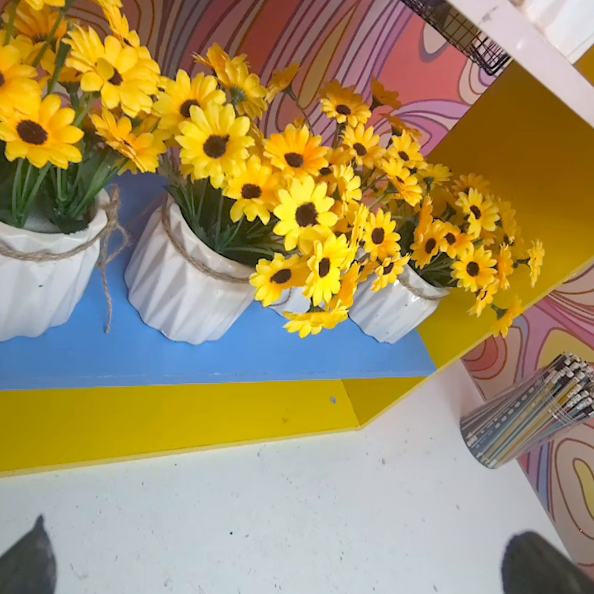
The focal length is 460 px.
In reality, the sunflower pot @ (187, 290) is 82 mm wide.
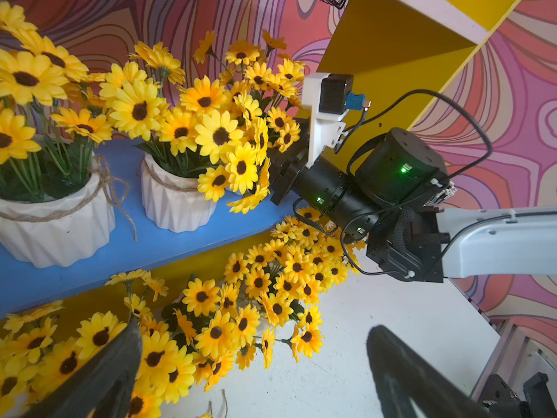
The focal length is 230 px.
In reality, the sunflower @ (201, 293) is 36 mm wide.
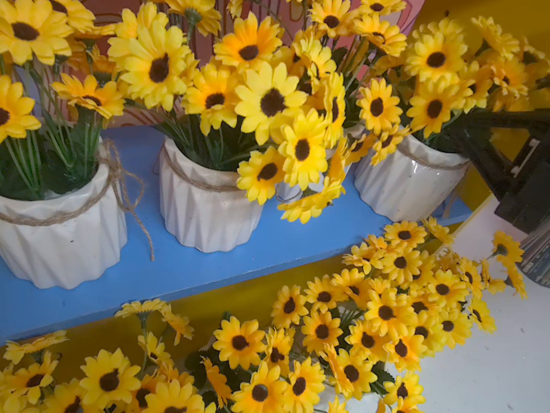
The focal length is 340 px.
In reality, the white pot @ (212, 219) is 83 mm wide.
